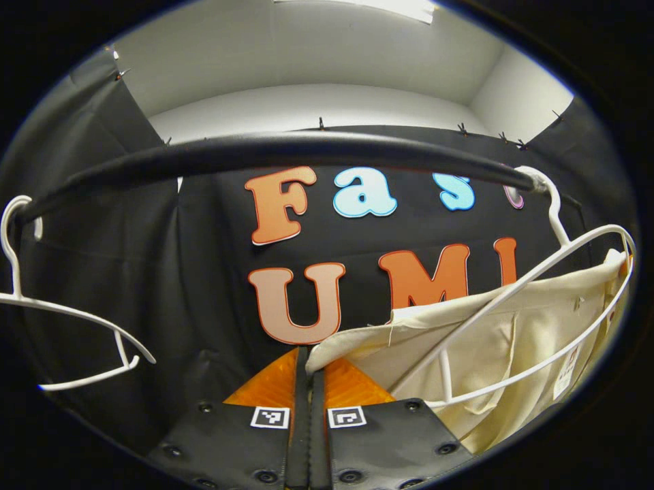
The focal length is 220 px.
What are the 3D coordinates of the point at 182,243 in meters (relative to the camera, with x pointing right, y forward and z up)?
(-0.544, 0.697, 0.007)

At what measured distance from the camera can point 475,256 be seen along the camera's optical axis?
0.633 metres

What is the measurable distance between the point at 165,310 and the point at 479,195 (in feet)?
4.061

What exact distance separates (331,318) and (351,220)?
13.77 inches

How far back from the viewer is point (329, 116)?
4.297 feet

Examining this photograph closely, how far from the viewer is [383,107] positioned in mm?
1425

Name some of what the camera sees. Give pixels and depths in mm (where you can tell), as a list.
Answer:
- bare white hanger (71,310)
- black rail (282,151): 71 mm
- cream shirt (486,347)

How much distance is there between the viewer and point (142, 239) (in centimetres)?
50.7

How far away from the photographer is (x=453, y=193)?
713 millimetres

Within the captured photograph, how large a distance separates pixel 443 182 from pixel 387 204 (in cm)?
27.4

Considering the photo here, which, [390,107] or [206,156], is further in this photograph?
[390,107]

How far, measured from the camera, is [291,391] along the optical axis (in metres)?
0.081

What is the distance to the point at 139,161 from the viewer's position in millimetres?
56

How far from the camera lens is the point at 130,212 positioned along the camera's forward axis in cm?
46.3

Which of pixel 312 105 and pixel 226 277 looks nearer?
pixel 226 277

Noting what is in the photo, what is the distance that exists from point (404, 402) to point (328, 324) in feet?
1.882

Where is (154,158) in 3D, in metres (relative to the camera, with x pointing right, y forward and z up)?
(-0.066, 0.058, 0.039)
